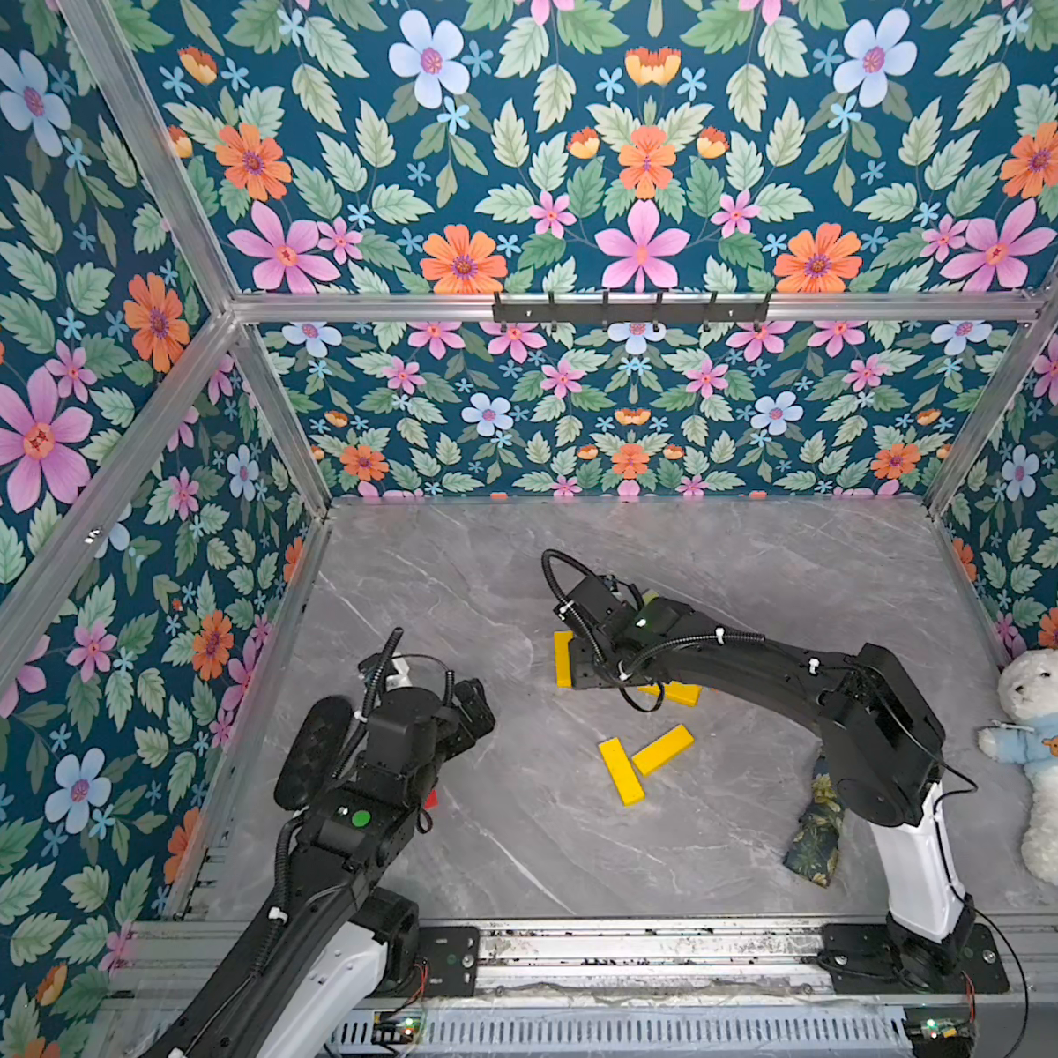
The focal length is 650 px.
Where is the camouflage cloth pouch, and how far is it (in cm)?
(812, 851), 80.5 cm
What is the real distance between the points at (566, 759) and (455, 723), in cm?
24.3
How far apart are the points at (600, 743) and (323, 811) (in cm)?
42.8
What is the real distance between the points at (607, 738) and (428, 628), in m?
0.349
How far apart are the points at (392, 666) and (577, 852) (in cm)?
34.5
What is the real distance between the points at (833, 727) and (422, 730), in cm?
36.8
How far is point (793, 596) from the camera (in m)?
1.095
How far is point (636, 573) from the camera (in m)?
1.126
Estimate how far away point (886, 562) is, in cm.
113.8
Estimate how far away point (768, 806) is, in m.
0.870
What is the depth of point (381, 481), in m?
1.235
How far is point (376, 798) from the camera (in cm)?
61.1
